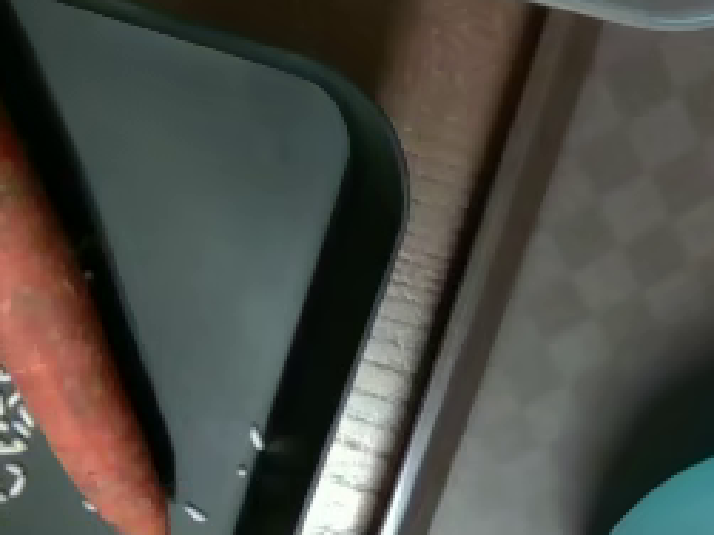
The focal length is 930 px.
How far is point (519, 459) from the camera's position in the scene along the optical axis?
0.224 metres

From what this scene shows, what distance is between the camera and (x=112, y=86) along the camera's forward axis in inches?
7.63

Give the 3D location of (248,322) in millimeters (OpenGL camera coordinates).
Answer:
(-25, -13, -212)

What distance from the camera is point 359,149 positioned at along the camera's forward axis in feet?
0.647

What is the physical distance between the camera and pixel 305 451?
8.43 inches

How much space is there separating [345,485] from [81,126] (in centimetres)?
10.5

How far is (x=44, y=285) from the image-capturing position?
0.613 feet

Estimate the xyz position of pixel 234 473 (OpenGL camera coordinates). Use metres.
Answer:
(-0.030, -0.050, -0.225)

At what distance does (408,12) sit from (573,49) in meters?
0.035

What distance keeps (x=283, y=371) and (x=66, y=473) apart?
0.196ft

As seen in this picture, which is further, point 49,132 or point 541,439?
point 541,439

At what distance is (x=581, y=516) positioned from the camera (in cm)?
22.9

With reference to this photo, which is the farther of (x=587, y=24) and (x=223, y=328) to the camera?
(x=223, y=328)

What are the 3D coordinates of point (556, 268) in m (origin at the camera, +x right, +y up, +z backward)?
(0.045, 0.000, -0.207)

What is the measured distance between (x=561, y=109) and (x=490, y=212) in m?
0.026

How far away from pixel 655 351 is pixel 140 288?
0.119 metres

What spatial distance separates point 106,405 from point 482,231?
9.0cm

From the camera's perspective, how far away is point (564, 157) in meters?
0.199

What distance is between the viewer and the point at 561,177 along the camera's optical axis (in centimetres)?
20.0

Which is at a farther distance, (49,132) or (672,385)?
(672,385)

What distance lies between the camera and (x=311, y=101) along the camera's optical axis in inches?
7.69
